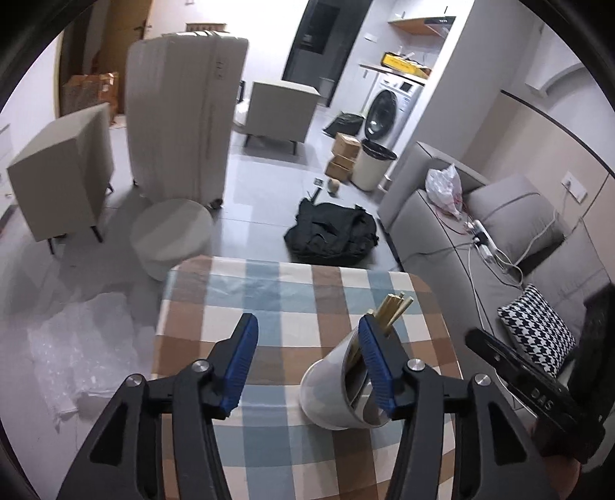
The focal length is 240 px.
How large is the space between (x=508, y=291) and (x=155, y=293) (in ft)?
4.249

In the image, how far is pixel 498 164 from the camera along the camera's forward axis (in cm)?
109.3

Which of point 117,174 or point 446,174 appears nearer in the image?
point 446,174

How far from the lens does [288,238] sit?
97.5 cm

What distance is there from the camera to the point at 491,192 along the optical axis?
874 millimetres

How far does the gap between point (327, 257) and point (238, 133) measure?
1351mm

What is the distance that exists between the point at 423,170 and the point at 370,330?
41.15 inches

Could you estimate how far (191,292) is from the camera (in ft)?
1.196

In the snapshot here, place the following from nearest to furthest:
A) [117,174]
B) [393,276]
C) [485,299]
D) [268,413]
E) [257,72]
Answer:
[268,413] < [393,276] < [485,299] < [117,174] < [257,72]

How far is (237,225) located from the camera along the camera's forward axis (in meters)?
0.981

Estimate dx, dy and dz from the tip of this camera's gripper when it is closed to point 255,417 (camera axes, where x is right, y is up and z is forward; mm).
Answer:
(-71, -180, 144)

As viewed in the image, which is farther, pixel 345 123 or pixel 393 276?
pixel 345 123

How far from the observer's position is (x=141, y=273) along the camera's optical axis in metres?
0.692

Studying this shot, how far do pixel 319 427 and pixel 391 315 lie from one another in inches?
8.16

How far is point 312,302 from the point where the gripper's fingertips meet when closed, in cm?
29.9

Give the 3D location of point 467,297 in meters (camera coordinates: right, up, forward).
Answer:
(0.525, -0.115, 0.643)

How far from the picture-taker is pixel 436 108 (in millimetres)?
1128

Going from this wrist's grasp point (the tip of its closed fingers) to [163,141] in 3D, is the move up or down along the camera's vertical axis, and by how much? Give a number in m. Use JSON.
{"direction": "up", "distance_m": 0.407}

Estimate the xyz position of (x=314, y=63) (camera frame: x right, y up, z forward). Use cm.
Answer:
(10.8, 279.8, 246.0)

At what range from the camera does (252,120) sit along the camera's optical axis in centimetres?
131.4

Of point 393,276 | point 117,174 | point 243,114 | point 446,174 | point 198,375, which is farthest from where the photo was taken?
point 243,114

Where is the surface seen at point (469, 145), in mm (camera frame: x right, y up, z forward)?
(1236, 893, 1330)

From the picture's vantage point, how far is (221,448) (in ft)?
0.752

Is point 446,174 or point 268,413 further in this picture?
point 446,174

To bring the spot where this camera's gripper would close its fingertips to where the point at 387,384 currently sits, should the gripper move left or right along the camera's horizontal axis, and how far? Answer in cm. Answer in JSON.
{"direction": "right", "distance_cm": 3.0}

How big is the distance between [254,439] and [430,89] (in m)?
1.803

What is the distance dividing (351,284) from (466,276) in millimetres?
477
